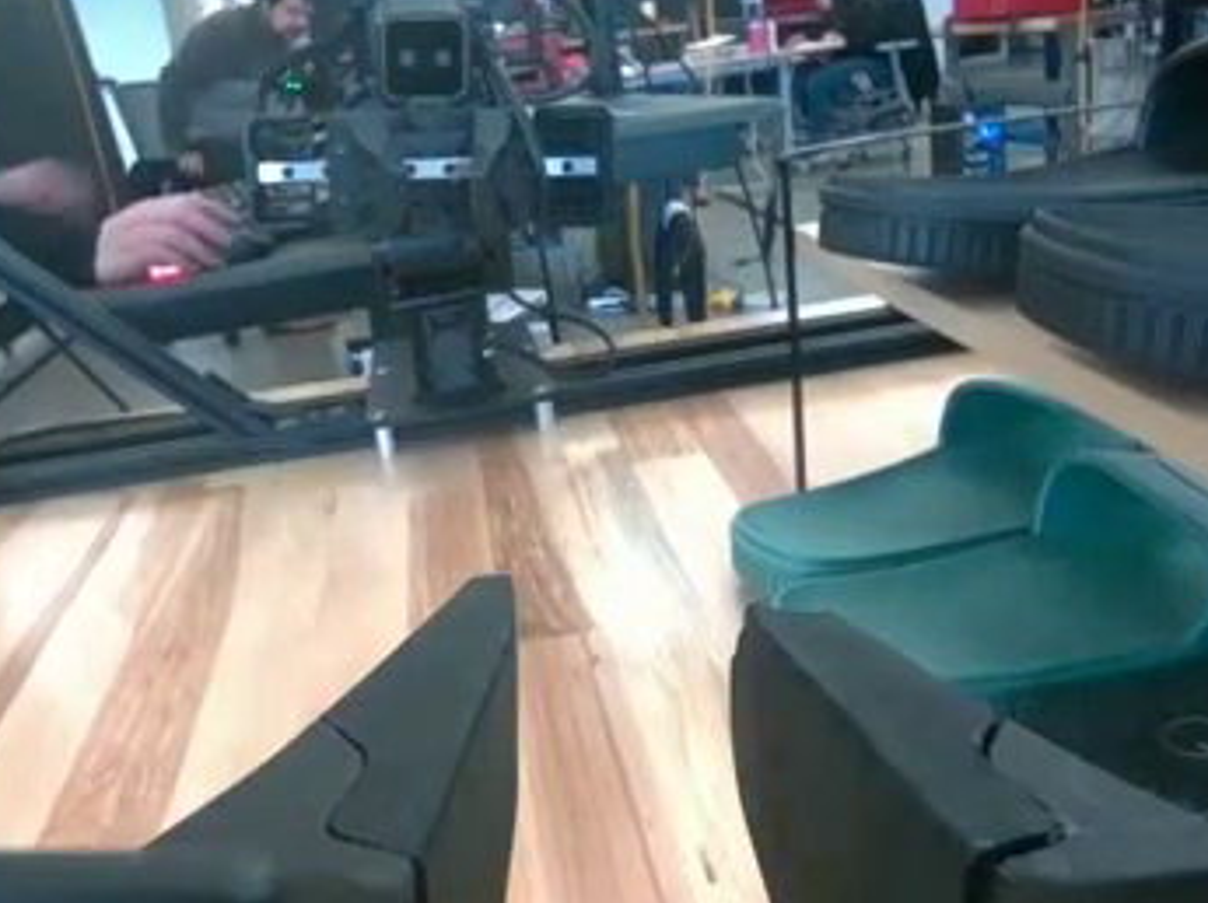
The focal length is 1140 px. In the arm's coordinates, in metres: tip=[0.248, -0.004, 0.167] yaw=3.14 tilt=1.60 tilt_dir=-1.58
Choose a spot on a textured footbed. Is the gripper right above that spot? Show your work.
Textured footbed: pixel (936, 225)
Spot straight below the gripper: below the image
Error right in the image ~ 0.118 m
Error up in the image ~ 0.248 m
Image right, in the arm's axes = (cos(yaw), sin(yaw)) = (cos(3.14), sin(3.14)) = (-1.000, 0.002)
Image up, in the arm's axes = (-sin(yaw), cos(yaw)) = (-0.002, -1.000)
Move = error right * image right + error up * image up = 0.118 * (-1.000, 0.002) + 0.248 * (-0.002, -1.000) = (-0.118, -0.248) m
New position = tip + move = (0.248, -0.004) + (-0.118, -0.248) = (0.130, -0.252) m
Length of the move = sqrt((-0.118)**2 + (-0.248)**2) = 0.275 m
Lined up (within 0.02 m)? 0.275 >= 0.02, so no
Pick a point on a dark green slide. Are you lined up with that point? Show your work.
Dark green slide: pixel (943, 502)
Spot straight below the gripper: below the image
Error right in the image ~ 0.161 m
Error up in the image ~ 0.356 m
Image right, in the arm's axes = (cos(yaw), sin(yaw)) = (cos(3.14), sin(3.14)) = (-1.000, 0.002)
Image up, in the arm's axes = (-sin(yaw), cos(yaw)) = (-0.002, -1.000)
Move = error right * image right + error up * image up = 0.161 * (-1.000, 0.002) + 0.356 * (-0.002, -1.000) = (-0.162, -0.356) m
New position = tip + move = (0.248, -0.004) + (-0.162, -0.356) = (0.086, -0.360) m
Length of the move = sqrt((-0.162)**2 + (-0.356)**2) = 0.391 m
Lined up (within 0.02 m)? 0.391 >= 0.02, so no
